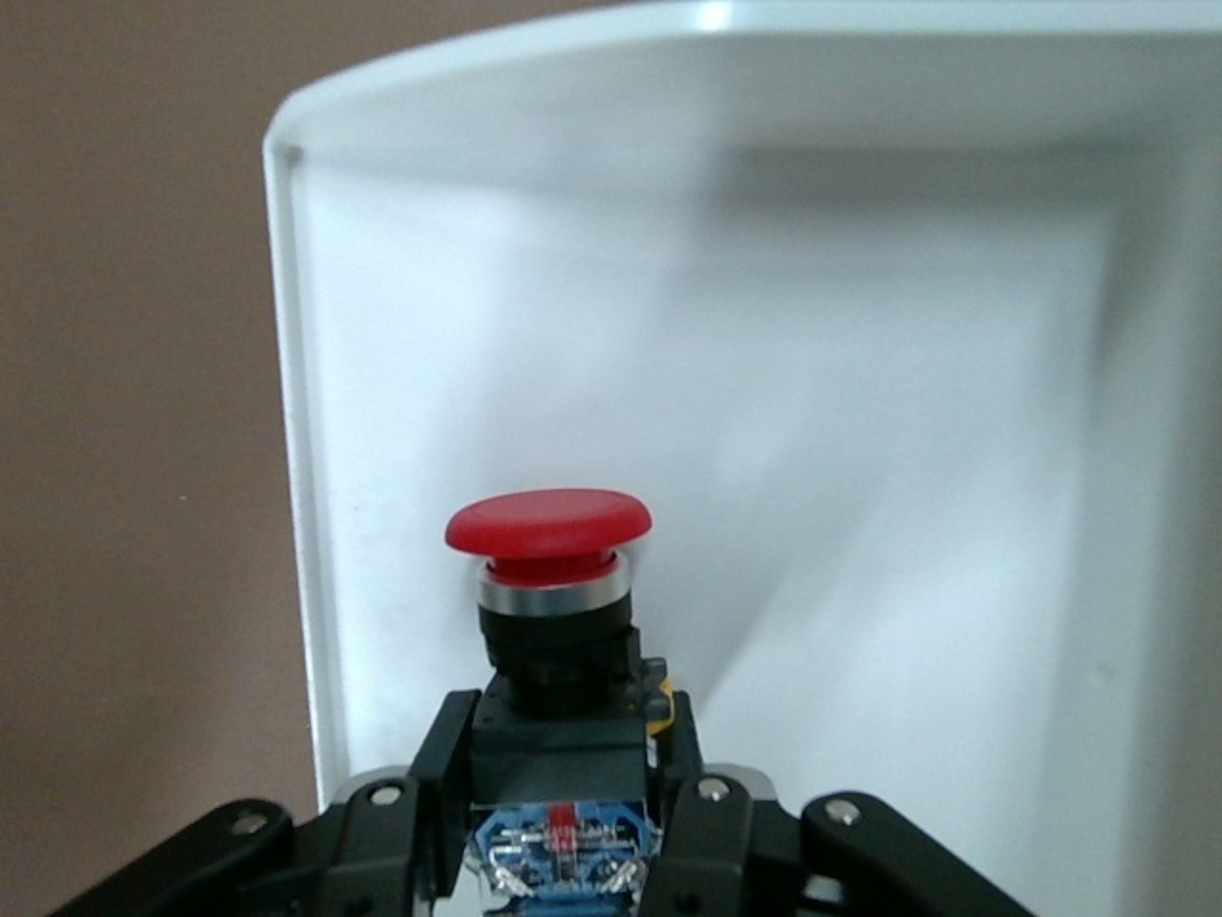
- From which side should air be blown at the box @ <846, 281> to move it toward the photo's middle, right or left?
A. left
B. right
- B
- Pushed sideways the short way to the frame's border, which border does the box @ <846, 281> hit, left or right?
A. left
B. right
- B
